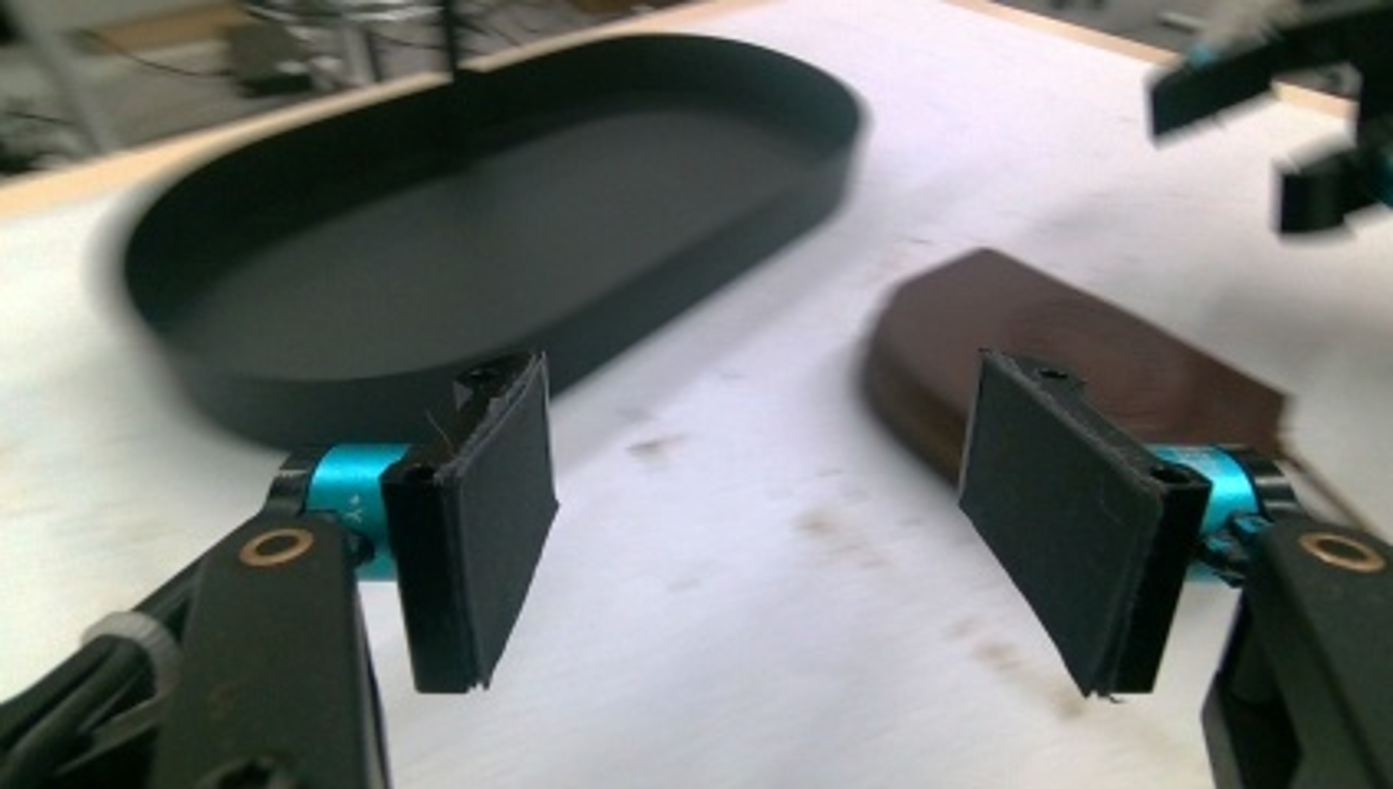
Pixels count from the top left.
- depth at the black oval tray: 24.9 cm
